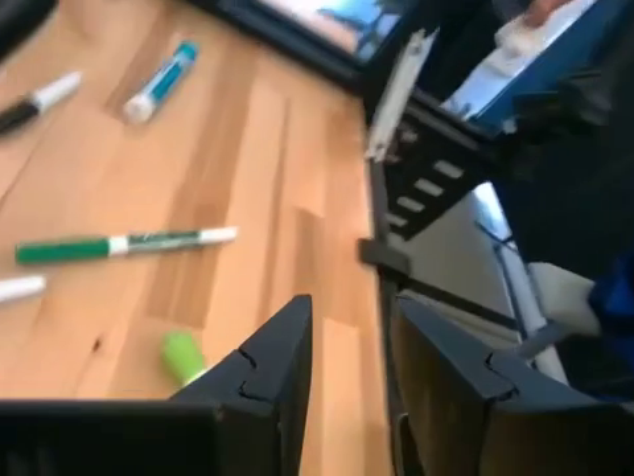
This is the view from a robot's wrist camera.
> Identify whichever of point (x=32, y=246) and point (x=474, y=254) lies farther from the camera. Return JSON.
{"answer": "point (x=474, y=254)"}
> Does point (x=0, y=142) or point (x=562, y=169) sit farther from the camera? Return JSON.
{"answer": "point (x=562, y=169)"}
> Okay, how far behind point (x=155, y=126) does point (x=311, y=31) sit? Use millimeters. Return JSON.
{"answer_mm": 201}
> Depth estimate for point (x=477, y=360), please. Use millimeters. Return JSON.
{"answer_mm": 71}
